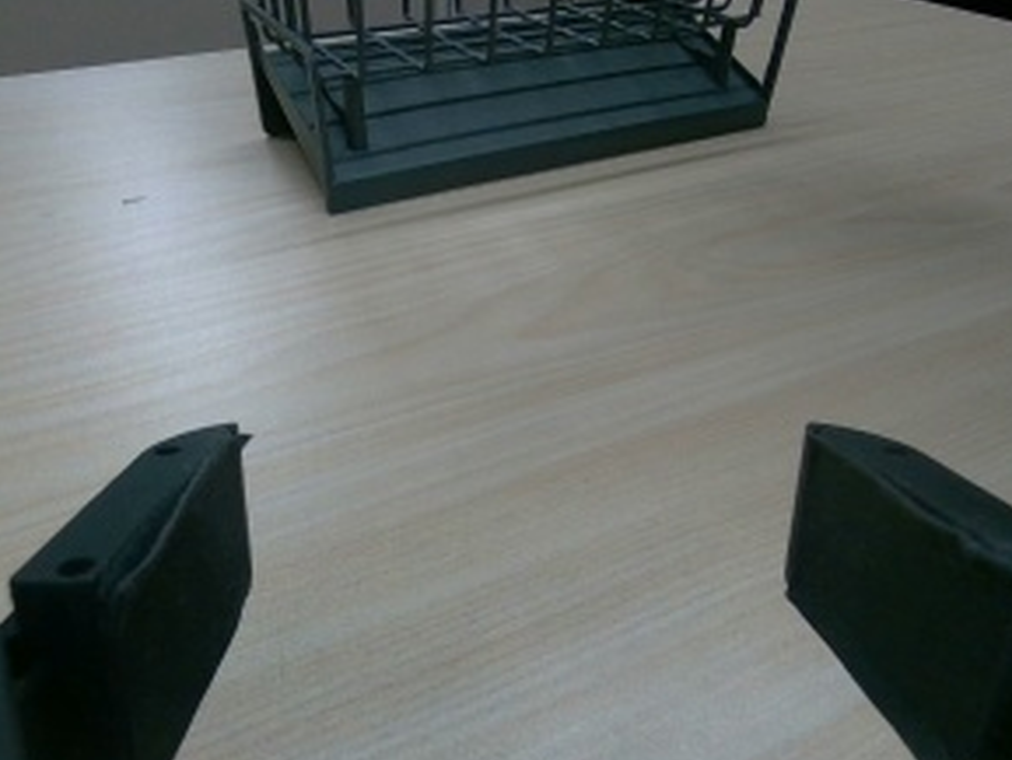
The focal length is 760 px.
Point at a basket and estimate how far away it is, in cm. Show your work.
Position in the image: (523, 99)
Opposite edges: (260, 103), (768, 103)
Span in pixels = 768 − 260 = 508 px
Real span ≈ 24.1 cm
Distance = focal length × real span ÷ span in pixels = 760 × 24.1 ÷ 508 = 36.1 cm
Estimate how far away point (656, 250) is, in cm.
27.8
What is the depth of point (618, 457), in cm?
19.4
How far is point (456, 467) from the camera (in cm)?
19.0
